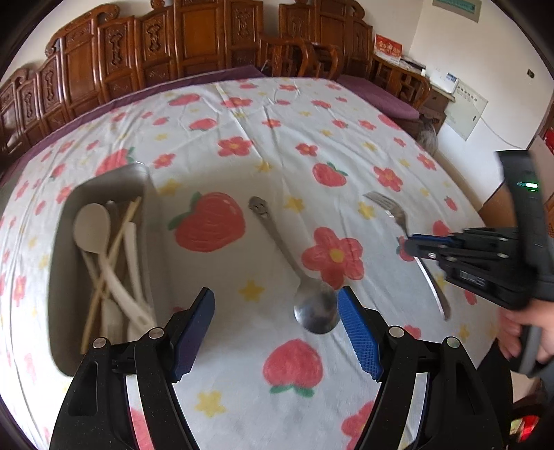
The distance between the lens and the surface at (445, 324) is 18 centimetres.
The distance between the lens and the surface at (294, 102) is 41 centimetres.
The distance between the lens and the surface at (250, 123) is 34 centimetres.
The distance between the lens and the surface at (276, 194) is 25 centimetres.
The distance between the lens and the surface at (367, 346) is 8 centimetres.
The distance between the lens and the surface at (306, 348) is 16 centimetres.
